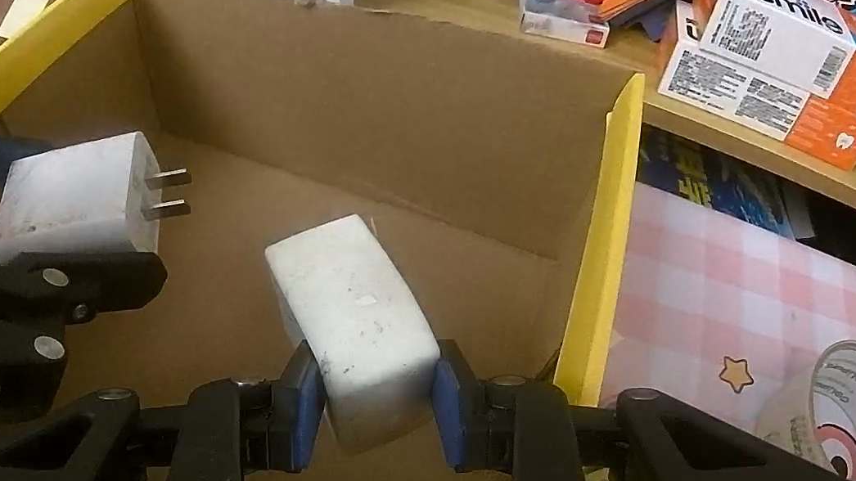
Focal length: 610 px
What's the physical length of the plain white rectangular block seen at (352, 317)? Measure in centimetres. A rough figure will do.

Approximately 6 cm

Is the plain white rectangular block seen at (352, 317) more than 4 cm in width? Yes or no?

No

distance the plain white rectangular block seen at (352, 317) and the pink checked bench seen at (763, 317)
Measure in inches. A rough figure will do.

Approximately 10 in

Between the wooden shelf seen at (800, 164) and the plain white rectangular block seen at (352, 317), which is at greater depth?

The wooden shelf

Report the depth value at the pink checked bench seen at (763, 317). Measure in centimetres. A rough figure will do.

Approximately 28 cm

